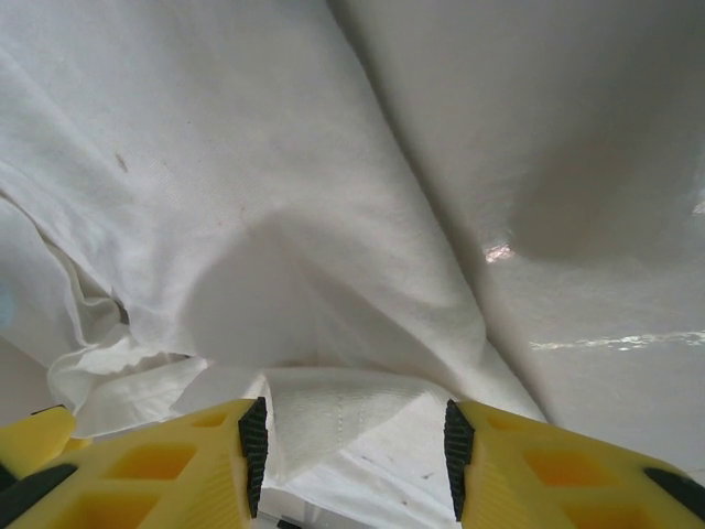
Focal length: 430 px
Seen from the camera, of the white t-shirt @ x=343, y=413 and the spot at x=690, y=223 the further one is the white t-shirt @ x=343, y=413.
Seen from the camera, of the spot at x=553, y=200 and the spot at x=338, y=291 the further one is the spot at x=338, y=291.
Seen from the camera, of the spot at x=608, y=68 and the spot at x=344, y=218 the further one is the spot at x=344, y=218.
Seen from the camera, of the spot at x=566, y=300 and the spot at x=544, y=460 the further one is the spot at x=566, y=300.
